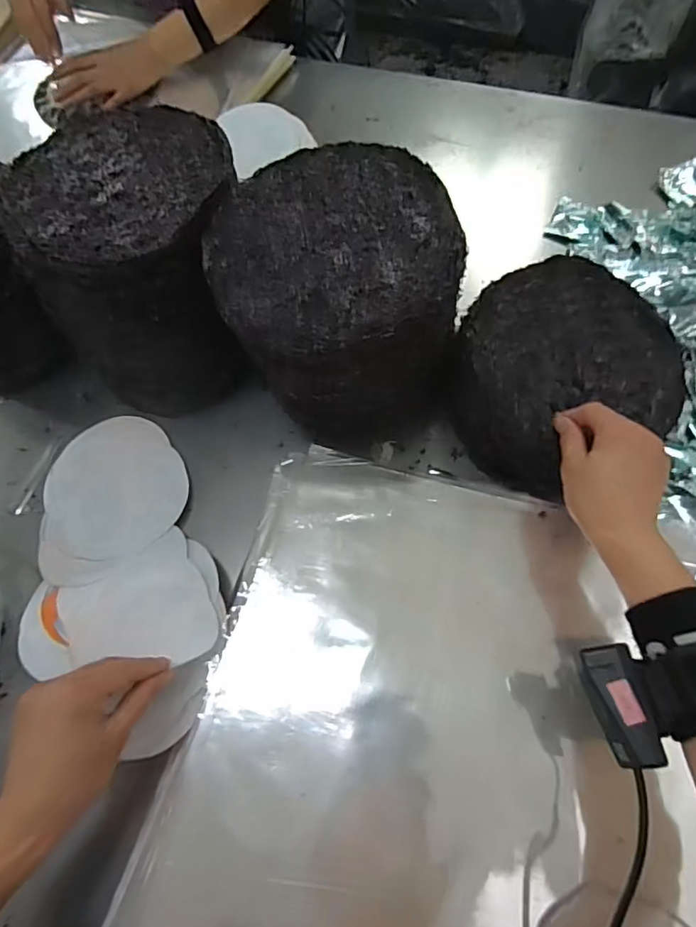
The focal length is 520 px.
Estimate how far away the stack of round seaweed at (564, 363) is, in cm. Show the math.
Edge pixels: (558, 255), (558, 502)
True size ≈ 24.4 cm
Apparent size = 502 - 255 = 247 px
Depth = focal length · true size / apparent size = 520 · 24.4 / 247 = 51.4 cm
